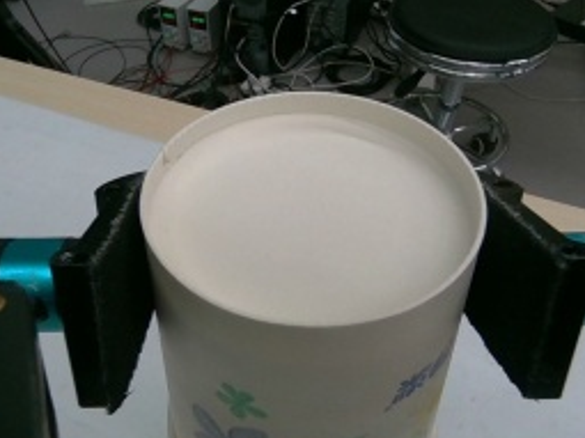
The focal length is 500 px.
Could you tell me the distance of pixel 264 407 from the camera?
0.08m

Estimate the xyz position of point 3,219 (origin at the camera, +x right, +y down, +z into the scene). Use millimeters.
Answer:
(-200, 0, 332)

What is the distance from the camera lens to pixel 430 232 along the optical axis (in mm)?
89

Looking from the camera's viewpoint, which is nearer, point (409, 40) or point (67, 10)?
point (409, 40)

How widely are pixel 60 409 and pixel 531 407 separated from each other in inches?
9.32

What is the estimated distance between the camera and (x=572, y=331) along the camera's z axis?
0.267 feet

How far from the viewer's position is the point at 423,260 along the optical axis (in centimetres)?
8.5

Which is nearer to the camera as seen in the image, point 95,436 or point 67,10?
point 95,436

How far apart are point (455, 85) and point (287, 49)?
2.145ft

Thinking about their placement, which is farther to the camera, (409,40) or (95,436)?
(409,40)

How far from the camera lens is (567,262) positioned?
0.254 ft

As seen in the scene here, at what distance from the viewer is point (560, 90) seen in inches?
63.95

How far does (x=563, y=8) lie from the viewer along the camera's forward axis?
1.88 m

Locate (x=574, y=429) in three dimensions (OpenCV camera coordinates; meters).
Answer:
(0.136, 0.102, 0.245)

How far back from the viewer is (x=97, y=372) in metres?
0.08

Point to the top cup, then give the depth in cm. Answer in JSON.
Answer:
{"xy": [310, 223], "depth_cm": 8.9}

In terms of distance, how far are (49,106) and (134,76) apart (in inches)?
50.37

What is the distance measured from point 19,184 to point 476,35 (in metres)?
0.84
